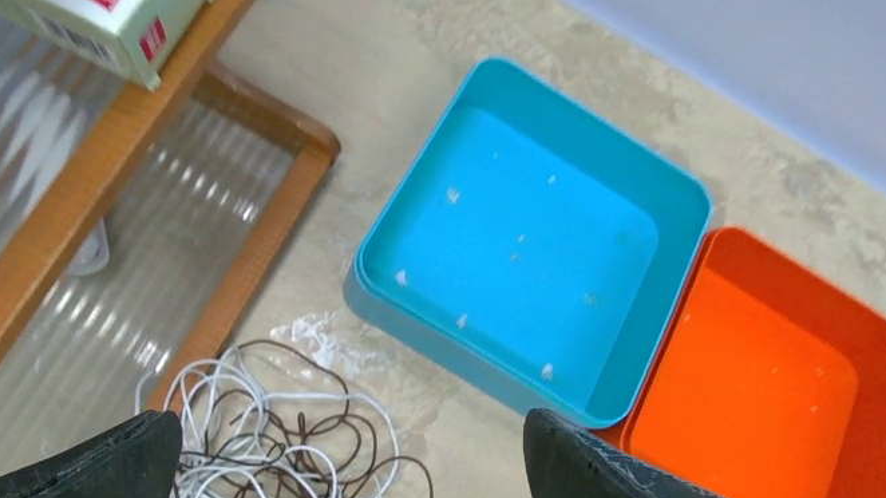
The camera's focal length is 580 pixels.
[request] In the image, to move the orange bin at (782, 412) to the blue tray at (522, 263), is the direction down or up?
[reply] up
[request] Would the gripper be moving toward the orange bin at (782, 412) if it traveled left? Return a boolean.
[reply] false
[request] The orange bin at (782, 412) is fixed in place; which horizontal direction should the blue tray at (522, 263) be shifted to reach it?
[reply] right
